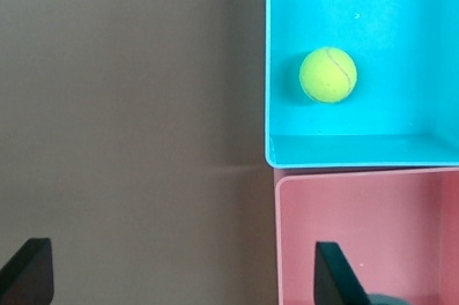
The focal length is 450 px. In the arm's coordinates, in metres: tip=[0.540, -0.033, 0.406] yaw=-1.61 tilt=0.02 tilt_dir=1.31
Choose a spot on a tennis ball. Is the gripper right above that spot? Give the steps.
Tennis ball: at (327, 75)
Where the gripper would land: (212, 100)
Offset right in the picture ~ 0.132 m
Offset up in the picture ~ 0.035 m
Picture right, in the arm's axes = (cos(yaw), sin(yaw)) = (cos(-1.61), sin(-1.61)) = (-0.039, -0.999)
Picture up, in the arm's axes = (-sin(yaw), cos(yaw)) = (0.999, -0.039)
Move = offset right * picture right + offset up * picture up = 0.132 * (-0.039, -0.999) + 0.035 * (0.999, -0.039) = (0.030, -0.133) m
Target = tip + move = (0.540, -0.033) + (0.030, -0.133) = (0.570, -0.166) m
Distance to move = sqrt(0.030**2 + (-0.133)**2) = 0.136 m
Lined up (within 0.02 m)? 0.136 >= 0.02, so no
